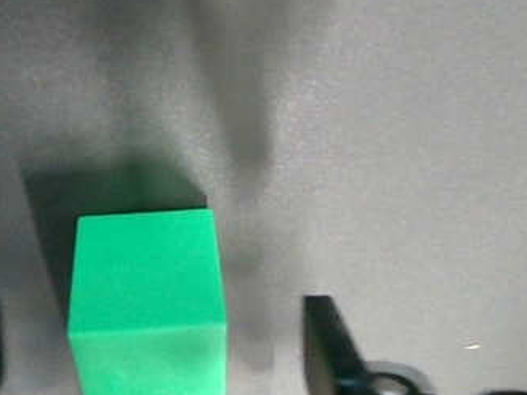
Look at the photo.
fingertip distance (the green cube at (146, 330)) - 43 mm
